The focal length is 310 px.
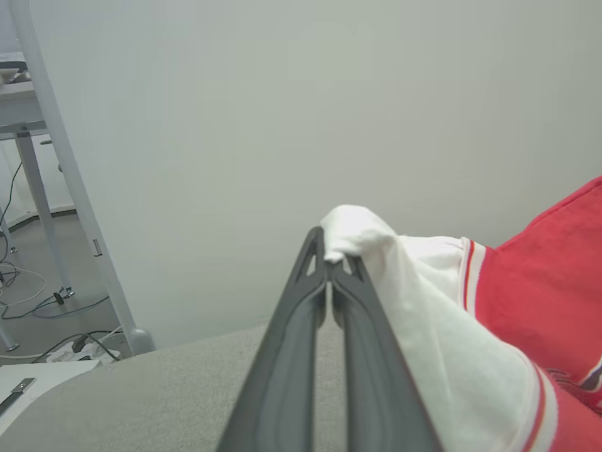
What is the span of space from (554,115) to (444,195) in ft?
0.939

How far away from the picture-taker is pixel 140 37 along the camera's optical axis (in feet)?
1.582

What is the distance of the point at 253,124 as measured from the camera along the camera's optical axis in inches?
21.55

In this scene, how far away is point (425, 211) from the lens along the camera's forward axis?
64.9 cm

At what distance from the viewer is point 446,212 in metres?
0.655

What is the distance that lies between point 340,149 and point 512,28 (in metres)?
0.395

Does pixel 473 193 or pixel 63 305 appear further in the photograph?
pixel 63 305

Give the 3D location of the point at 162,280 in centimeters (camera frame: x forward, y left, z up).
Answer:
(64.8, 28.7, -11.2)

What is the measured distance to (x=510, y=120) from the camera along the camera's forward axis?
1.943ft

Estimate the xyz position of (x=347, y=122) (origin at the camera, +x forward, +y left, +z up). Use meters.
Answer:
(0.561, -0.087, 0.195)

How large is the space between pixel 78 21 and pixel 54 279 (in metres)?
1.544

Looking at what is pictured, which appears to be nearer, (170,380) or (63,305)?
(170,380)

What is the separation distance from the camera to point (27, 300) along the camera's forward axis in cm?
141.7

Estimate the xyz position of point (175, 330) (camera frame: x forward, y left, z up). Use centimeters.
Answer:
(69.8, 27.8, -23.2)

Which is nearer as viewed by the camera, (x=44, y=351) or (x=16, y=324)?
(x=44, y=351)

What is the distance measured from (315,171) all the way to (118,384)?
44.5 centimetres

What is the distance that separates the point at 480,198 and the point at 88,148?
0.780 m

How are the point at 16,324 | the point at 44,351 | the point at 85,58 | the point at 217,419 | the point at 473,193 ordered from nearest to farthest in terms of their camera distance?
the point at 217,419
the point at 85,58
the point at 473,193
the point at 44,351
the point at 16,324

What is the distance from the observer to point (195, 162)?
0.563m

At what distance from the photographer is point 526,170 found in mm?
638

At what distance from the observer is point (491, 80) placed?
1.833 feet

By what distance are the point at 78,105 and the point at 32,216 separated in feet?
9.092

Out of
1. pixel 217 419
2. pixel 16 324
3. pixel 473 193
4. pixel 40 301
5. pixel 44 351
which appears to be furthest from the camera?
pixel 40 301
